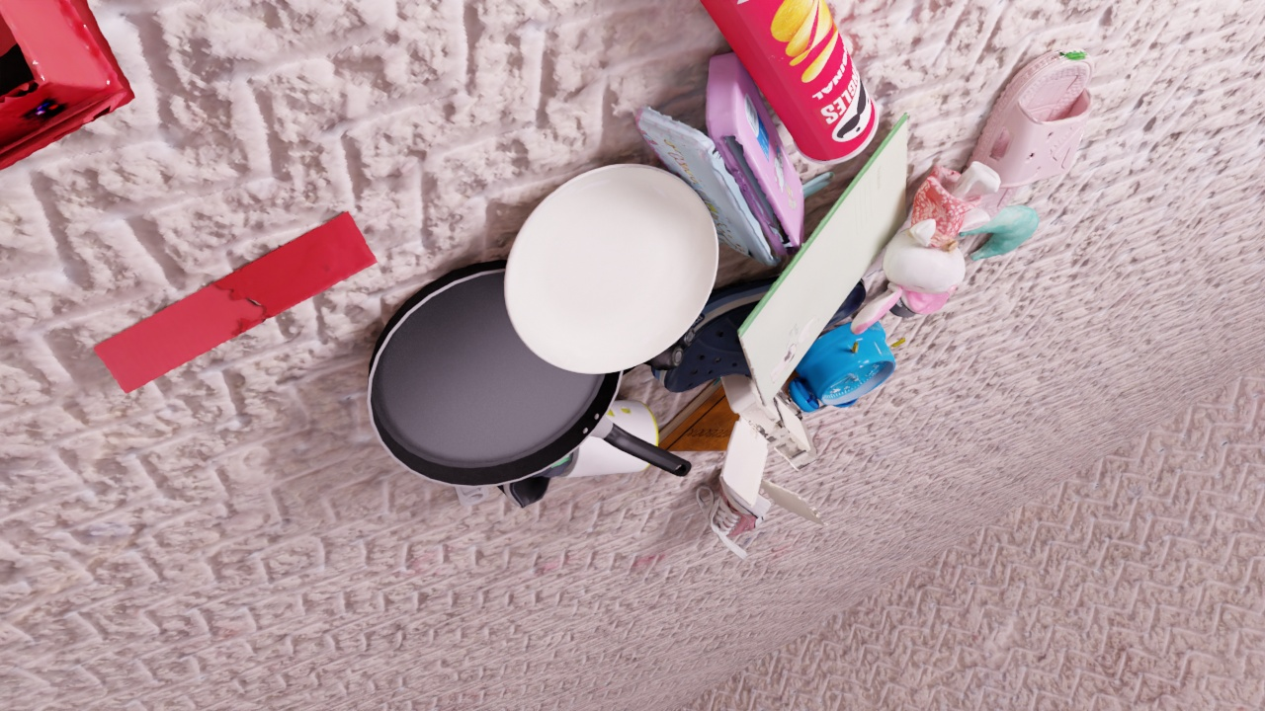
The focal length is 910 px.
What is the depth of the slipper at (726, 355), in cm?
95.2
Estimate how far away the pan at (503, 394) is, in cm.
83.2
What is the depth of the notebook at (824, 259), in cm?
85.4
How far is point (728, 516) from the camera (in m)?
1.33
